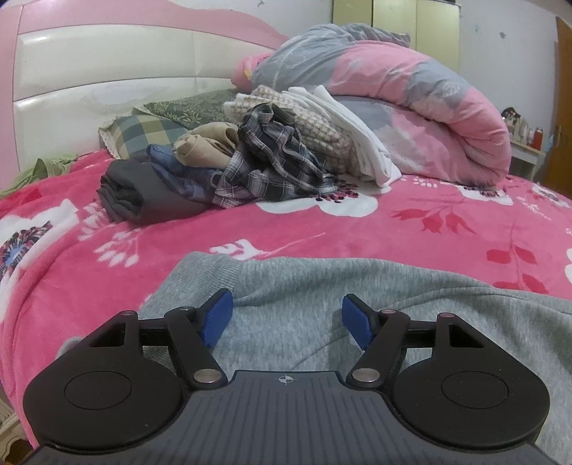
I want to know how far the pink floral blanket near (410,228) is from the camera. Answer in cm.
34.3 centimeters
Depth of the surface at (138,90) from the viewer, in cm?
61.6 centimeters
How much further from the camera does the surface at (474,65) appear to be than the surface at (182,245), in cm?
123.1 centimeters
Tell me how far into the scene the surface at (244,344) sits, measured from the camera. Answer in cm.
13.2 centimeters
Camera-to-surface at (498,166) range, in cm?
51.6 centimeters
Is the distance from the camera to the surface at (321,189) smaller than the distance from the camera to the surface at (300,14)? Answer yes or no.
Yes
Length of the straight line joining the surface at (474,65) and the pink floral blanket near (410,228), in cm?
228.0 centimeters
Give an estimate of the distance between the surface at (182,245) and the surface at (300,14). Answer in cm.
178.5 centimeters
